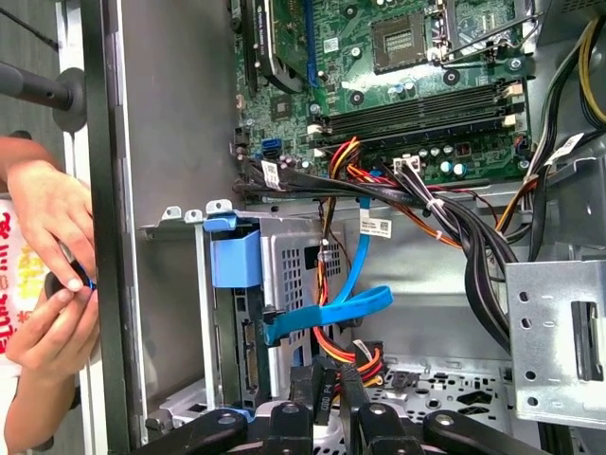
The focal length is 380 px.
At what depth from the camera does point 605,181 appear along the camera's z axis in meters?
0.13

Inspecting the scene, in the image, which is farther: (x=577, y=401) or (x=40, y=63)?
(x=40, y=63)

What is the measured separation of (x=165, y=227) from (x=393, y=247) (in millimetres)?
185

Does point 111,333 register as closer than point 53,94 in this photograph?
Yes

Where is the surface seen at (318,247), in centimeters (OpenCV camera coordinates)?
(1.3, 1.2, 27.7)

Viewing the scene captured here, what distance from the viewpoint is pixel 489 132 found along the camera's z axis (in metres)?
0.27

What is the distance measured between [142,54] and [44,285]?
0.32 meters

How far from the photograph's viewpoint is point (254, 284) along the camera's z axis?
204 millimetres

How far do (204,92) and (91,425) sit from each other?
454 mm

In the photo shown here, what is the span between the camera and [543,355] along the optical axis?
0.14 m

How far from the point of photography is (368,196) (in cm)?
25.8

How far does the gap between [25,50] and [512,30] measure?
84.89 inches

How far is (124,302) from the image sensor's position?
0.22 meters

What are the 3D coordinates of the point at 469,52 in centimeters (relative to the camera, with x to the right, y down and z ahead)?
(12.5, -13.3, 27.7)

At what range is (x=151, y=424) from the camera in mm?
213

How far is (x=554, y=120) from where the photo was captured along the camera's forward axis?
0.26 meters

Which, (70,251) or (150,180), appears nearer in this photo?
(150,180)
